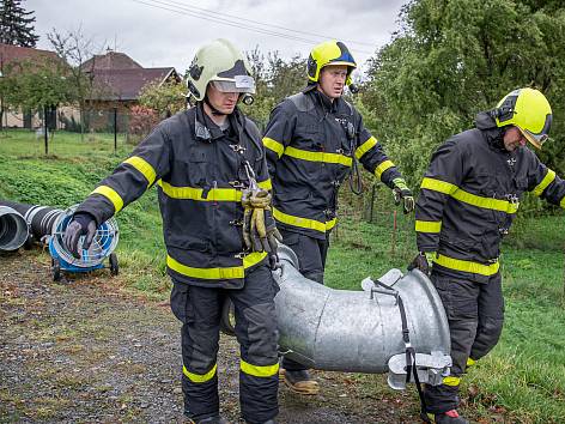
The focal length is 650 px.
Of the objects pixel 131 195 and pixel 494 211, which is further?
pixel 494 211

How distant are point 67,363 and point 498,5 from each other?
48.6 ft

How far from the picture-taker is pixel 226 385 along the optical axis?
4.72m

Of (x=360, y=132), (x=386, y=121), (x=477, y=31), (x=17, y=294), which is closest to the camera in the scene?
(x=360, y=132)

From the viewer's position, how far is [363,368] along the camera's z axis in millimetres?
3650

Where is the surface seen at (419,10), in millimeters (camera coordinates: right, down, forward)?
(3774, -5554, 17983)

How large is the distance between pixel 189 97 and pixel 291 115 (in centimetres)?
106

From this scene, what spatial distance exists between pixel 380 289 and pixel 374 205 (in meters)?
16.0

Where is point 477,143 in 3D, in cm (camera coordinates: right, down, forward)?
(123, -43, 412)

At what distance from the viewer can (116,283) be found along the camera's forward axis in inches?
296

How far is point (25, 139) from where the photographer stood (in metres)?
25.9

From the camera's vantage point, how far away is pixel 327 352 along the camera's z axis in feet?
11.9

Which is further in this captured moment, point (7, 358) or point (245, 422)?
point (7, 358)

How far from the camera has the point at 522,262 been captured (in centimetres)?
1612

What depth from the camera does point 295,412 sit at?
4.31 m

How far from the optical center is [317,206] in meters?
4.64

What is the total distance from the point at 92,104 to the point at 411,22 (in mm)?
21719

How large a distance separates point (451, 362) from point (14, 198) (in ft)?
37.3

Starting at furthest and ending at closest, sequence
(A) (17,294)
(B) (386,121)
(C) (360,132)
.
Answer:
(B) (386,121) > (A) (17,294) > (C) (360,132)

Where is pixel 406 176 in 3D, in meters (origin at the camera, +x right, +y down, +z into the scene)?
(3.25, -0.93, 17.12)

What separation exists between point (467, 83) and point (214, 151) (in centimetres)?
1544

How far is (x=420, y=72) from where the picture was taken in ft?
55.6

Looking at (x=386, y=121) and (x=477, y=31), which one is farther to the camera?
(x=386, y=121)
